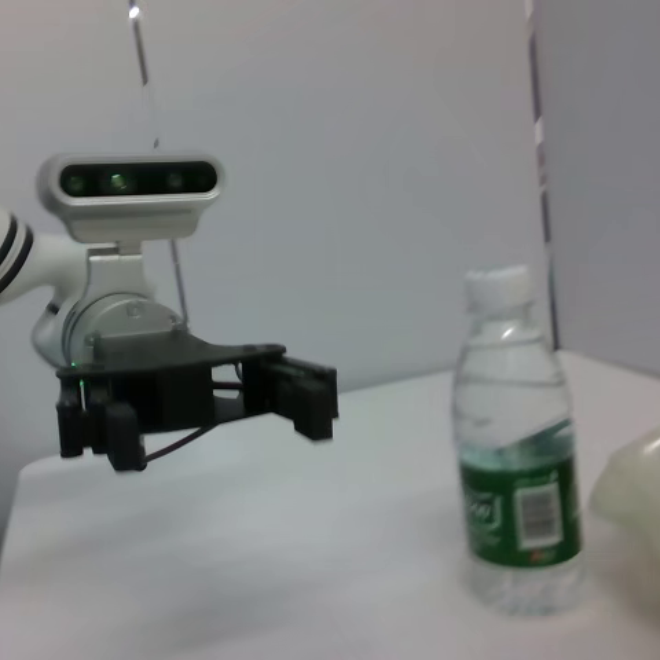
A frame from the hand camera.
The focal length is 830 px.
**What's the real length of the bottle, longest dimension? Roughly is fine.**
I'd say 0.18 meters.

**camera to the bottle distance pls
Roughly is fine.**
About 0.42 meters from the camera.

